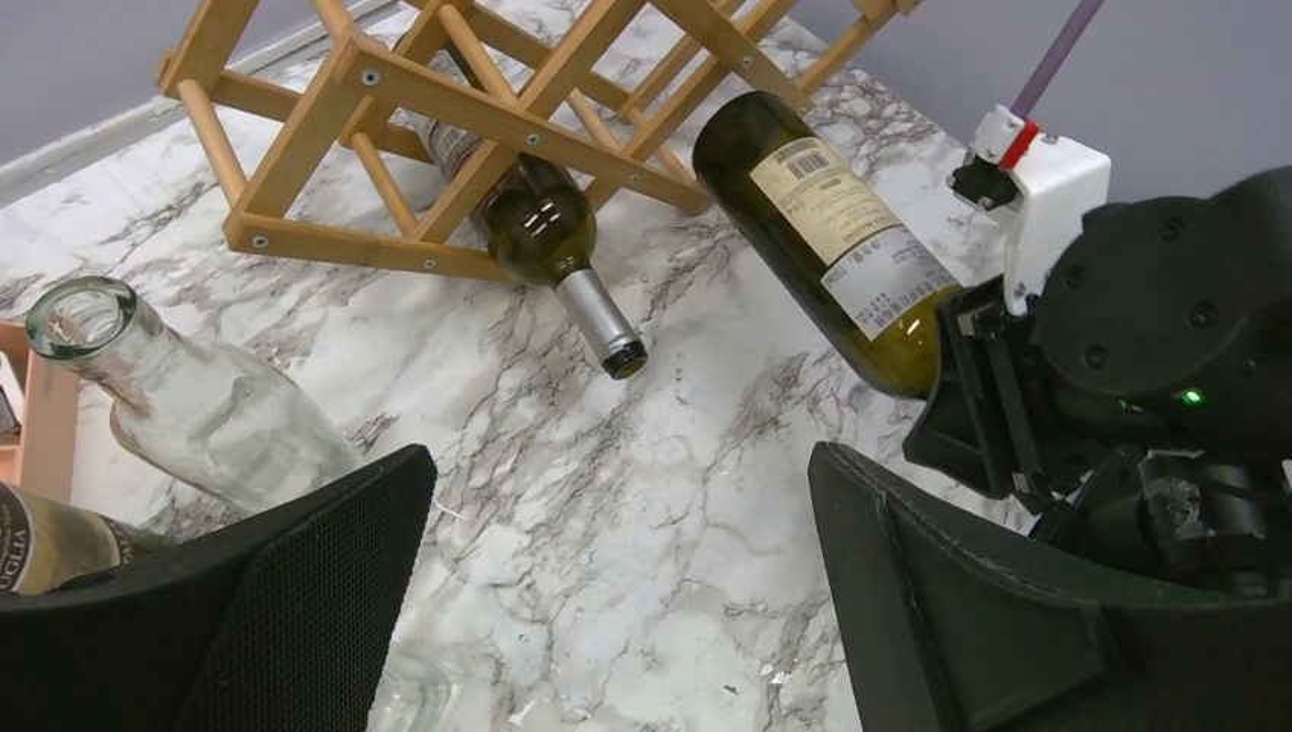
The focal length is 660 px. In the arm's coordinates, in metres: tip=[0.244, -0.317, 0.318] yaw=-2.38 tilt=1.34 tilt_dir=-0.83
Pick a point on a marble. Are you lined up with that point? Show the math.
Marble: pixel (625, 580)
Spot straight below the gripper: (577, 619)
Gap right in the image ≈ 0.030 m
Gap up in the image ≈ 0.024 m
Image right, in the arm's axes = (cos(yaw), sin(yaw)) = (cos(-2.38), sin(-2.38)) = (-0.724, -0.690)
Image up, in the arm's axes = (-sin(yaw), cos(yaw)) = (0.690, -0.724)
Move = gap right * image right + gap up * image up = 0.030 * (-0.724, -0.690) + 0.024 * (0.690, -0.724) = (-0.005, -0.038) m
Target = tip + move = (0.244, -0.317) + (-0.005, -0.038) = (0.239, -0.355) m
Length of the move = sqrt((-0.005)^2 + (-0.038)^2) = 0.038 m
Lined up (within 0.02 m)? 0.038 >= 0.02, so no
